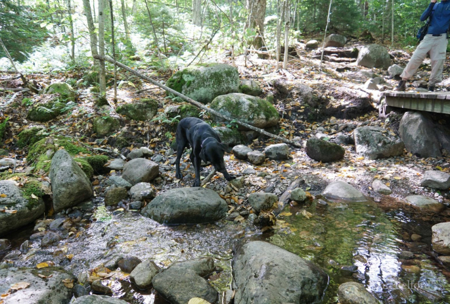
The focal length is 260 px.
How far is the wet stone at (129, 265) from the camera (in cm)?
324.4
